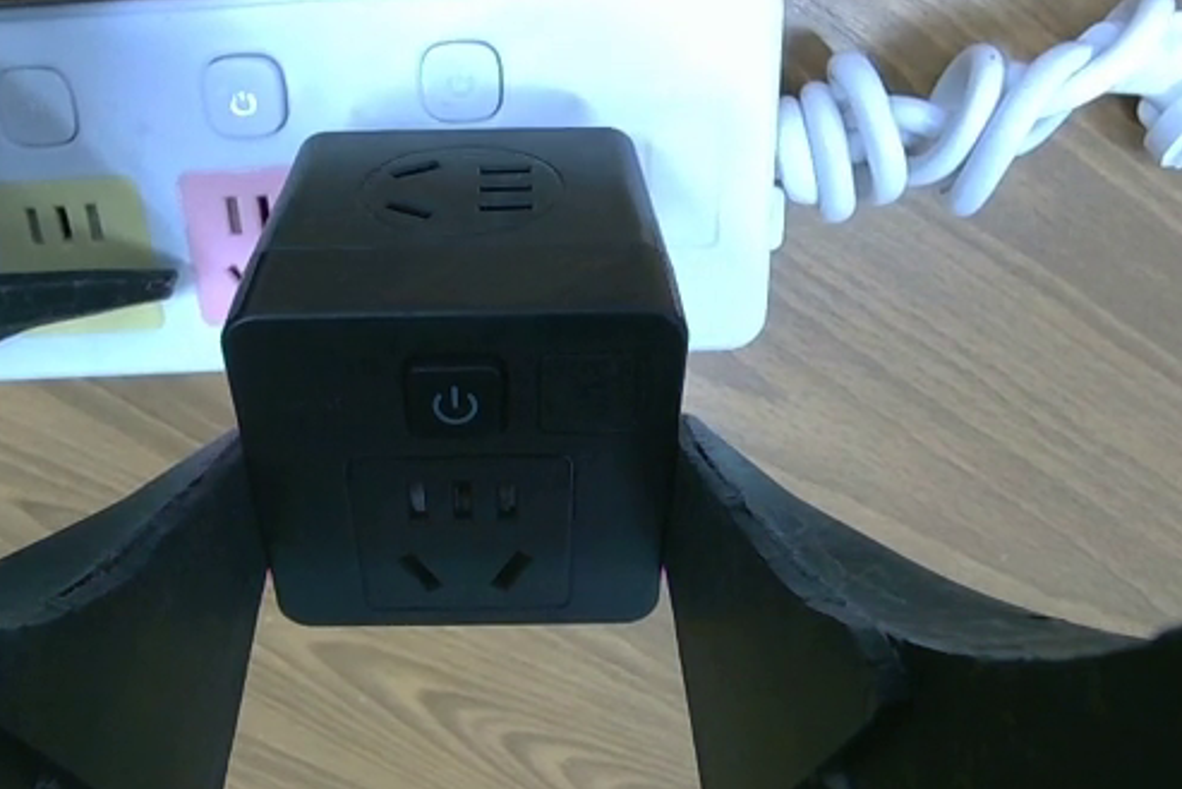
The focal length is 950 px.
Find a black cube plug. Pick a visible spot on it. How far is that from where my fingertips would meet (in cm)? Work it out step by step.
Where the fingertips would meet: pixel (467, 439), depth ~ 14.9 cm
Black cube plug: pixel (451, 368), depth ~ 12.0 cm
Ahead = object depth - fingertip depth = 12.0 - 14.9 = -2.9 cm
Right of the fingertips ~ -0.1 cm
Down from the fingertips ~ -1.3 cm
Straight-line distance = sqrt(ahead**2 + right**2 + down**2) = sqrt((-2.9)**2 + (-0.1)**2 + (-1.3)**2) = 3.2 cm
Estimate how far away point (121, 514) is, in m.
0.104
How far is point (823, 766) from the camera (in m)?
0.072
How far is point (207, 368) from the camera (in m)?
0.205
